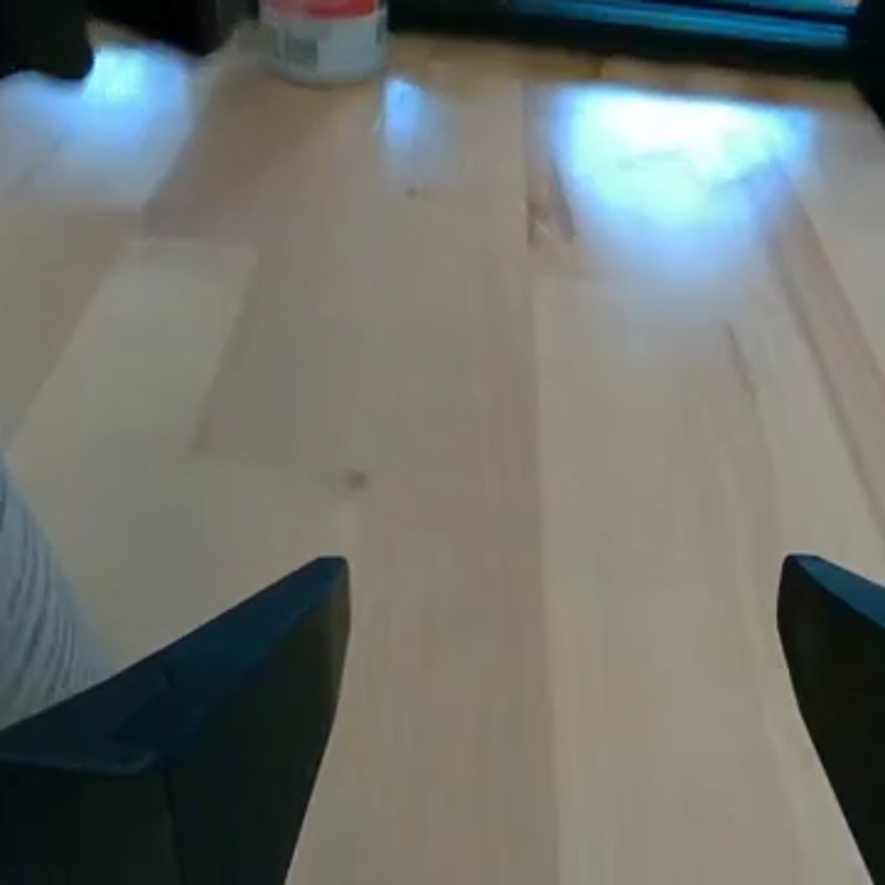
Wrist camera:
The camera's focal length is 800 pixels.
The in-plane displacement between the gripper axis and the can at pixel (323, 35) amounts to 8.2 centimeters left and 10.9 centimeters up.
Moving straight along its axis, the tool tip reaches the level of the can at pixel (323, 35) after 29.8 centimeters.
